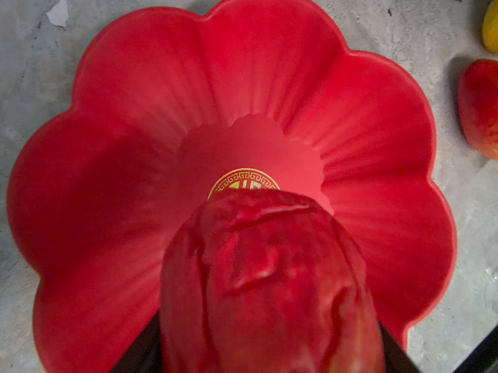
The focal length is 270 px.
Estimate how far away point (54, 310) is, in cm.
14.8
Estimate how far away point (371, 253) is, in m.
0.189
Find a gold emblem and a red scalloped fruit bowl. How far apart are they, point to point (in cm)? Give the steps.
Gold emblem: pixel (247, 178), depth ≈ 20.0 cm
Red scalloped fruit bowl: pixel (244, 86), depth ≈ 18.9 cm
Difference across the image ≈ 6.2 cm
Depth difference = 20.0 - 18.9 = 1.1 cm
Distance = sqrt(difference across the image^2 + depth difference^2) = sqrt(6.2^2 + 1.1^2) = 6.3 cm
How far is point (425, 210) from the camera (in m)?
0.167
